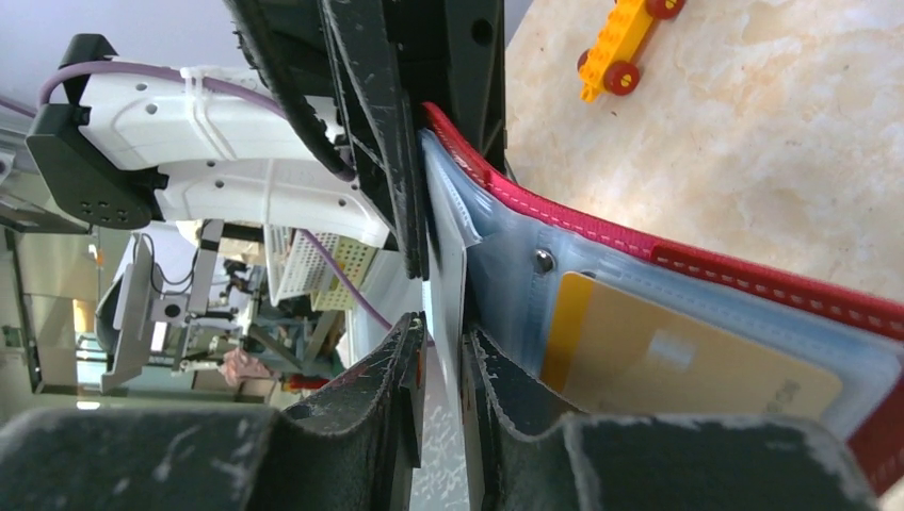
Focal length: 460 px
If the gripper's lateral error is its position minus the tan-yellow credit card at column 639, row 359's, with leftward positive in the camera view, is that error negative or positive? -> Positive
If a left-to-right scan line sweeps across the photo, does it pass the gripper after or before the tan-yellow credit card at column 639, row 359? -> Before
